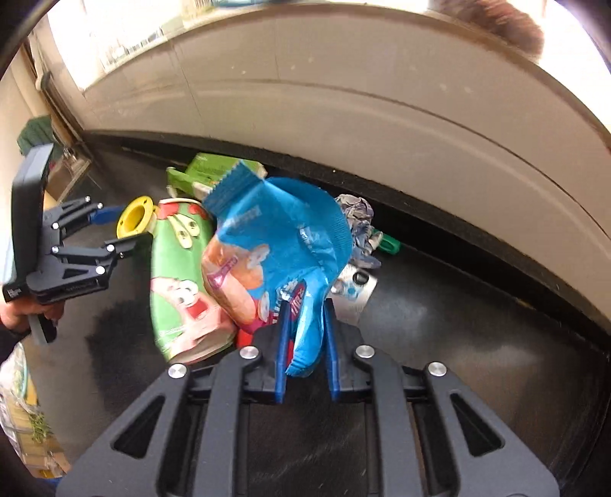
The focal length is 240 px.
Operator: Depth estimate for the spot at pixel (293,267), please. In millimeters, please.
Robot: That's 118 mm.
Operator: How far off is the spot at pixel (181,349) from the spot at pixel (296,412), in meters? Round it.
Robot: My estimate is 0.09 m.
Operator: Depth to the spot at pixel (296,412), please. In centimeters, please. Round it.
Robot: Depth: 14 cm.
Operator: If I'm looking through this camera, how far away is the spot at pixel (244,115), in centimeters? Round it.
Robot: 17 cm or so.
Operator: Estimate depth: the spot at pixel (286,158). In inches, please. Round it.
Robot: Roughly 8 in from the viewpoint.
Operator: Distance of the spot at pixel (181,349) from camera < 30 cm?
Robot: yep
